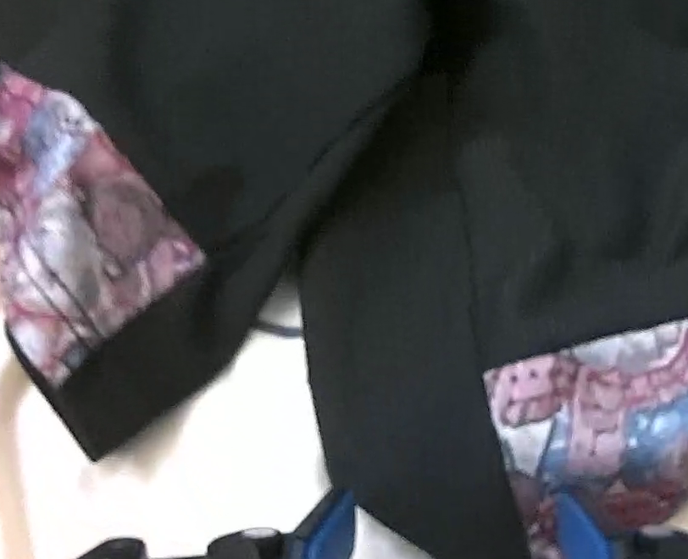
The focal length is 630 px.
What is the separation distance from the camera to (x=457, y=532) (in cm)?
21.2

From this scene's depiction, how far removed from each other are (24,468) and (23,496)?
1.2 cm

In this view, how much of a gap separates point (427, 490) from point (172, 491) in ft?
0.338

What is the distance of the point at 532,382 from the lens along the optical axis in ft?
0.714

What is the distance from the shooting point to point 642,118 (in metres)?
0.254

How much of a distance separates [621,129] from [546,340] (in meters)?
0.106

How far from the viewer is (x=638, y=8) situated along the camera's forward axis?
26.5 cm

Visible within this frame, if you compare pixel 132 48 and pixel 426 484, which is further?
pixel 132 48

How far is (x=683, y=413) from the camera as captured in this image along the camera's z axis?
0.642 ft

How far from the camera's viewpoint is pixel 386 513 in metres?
0.217

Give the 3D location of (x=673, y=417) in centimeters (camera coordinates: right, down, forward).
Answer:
(11.6, 4.7, 19.7)

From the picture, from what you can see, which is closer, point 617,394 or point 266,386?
point 617,394

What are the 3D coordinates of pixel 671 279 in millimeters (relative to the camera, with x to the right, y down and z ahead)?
(130, -2, 228)

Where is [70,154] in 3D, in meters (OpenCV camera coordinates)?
(-0.112, -0.053, 0.237)

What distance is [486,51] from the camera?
0.866 feet

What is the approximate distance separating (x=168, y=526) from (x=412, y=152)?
0.593 ft

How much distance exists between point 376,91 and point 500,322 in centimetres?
10.6

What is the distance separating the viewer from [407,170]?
0.830 feet

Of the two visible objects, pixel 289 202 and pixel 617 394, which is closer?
pixel 617 394

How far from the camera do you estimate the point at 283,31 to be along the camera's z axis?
26.3 centimetres

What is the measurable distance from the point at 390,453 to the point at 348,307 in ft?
0.188
